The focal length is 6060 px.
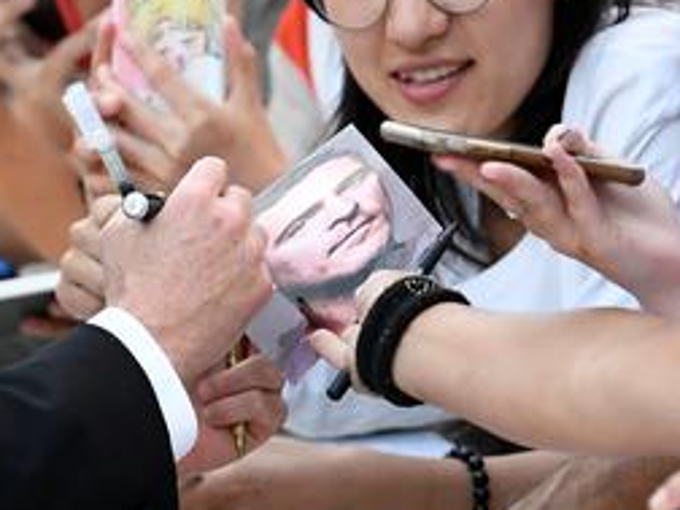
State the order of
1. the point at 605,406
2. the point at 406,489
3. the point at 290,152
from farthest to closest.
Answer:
the point at 290,152, the point at 406,489, the point at 605,406

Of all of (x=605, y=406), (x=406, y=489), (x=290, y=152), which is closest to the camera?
(x=605, y=406)

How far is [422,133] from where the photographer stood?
17.5 ft

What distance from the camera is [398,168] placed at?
6.96 meters

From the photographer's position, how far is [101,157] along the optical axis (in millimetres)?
6806

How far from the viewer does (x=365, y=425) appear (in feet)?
24.0

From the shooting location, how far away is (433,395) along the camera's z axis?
551 cm

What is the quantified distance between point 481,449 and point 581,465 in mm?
650

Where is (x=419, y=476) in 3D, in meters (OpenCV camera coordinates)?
(0.09, 0.24, 6.70)

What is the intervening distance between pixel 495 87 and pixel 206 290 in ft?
4.24

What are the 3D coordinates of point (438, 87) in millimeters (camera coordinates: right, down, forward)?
(112, -191, 6921)

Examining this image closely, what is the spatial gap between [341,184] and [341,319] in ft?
0.44

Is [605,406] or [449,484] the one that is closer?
[605,406]

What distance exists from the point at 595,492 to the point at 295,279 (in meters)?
0.48

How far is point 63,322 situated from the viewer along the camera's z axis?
26.1ft

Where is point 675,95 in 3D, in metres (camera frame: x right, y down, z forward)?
(0.37, -0.17, 6.65)

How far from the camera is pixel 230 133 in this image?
7326mm

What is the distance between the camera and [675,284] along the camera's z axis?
5470mm

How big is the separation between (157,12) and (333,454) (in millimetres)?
911

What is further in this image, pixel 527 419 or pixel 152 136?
pixel 152 136

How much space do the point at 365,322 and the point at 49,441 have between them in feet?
1.50

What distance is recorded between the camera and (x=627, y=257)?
5426mm

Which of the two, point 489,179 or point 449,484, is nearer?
point 489,179
